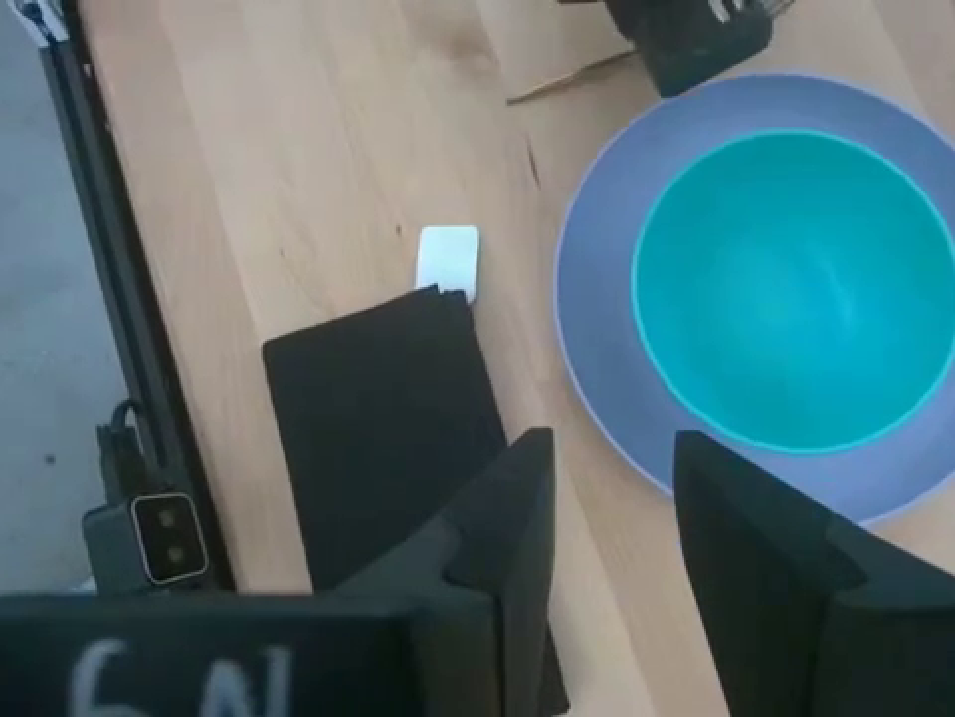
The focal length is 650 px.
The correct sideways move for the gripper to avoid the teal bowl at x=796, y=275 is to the left.
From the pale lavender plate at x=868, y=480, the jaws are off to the left as seen in the photo.
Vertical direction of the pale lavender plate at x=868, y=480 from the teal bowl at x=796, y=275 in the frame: down
